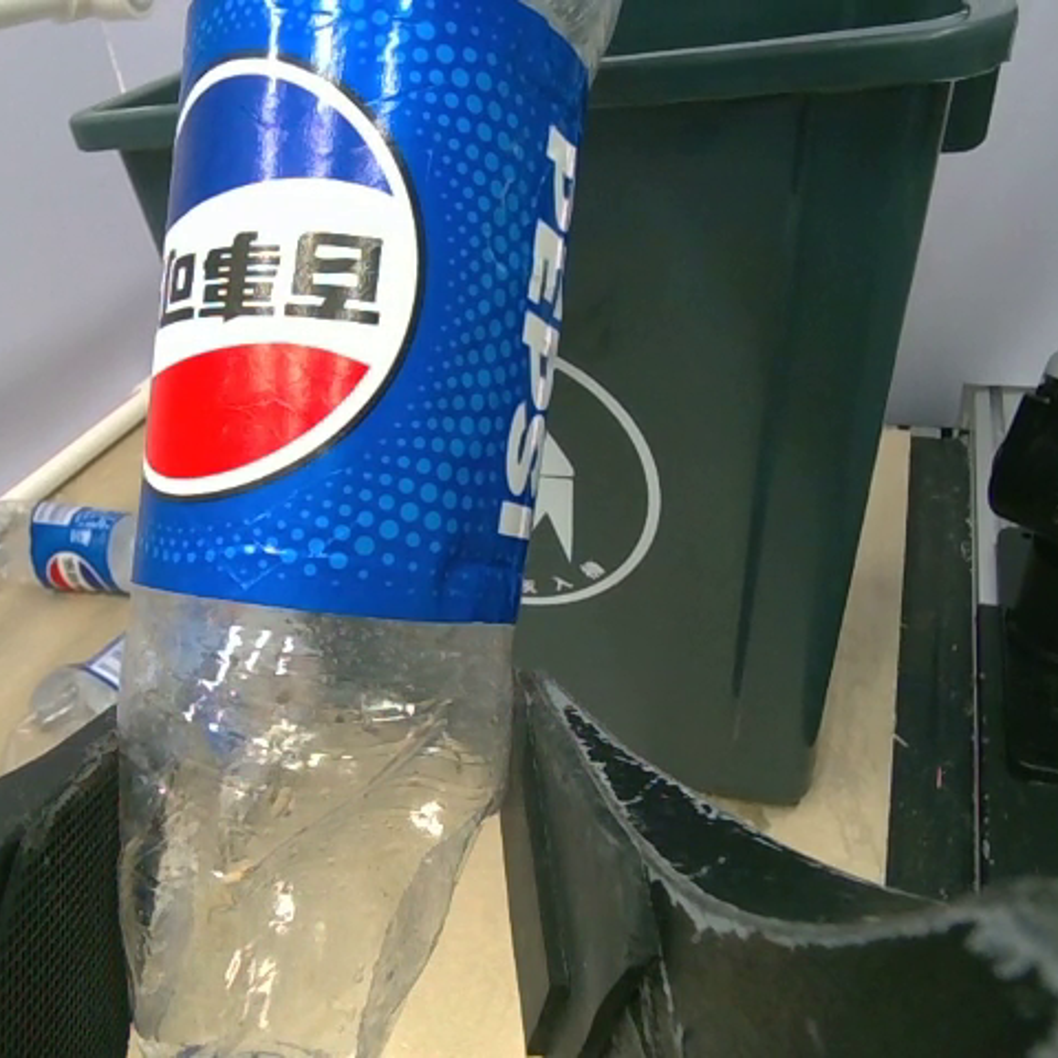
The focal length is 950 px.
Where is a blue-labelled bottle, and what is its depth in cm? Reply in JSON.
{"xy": [58, 545], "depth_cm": 69.4}
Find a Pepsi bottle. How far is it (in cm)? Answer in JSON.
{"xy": [369, 210], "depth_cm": 11.0}
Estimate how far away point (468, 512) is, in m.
0.116
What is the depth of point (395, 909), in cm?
11.4
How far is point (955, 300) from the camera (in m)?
0.708
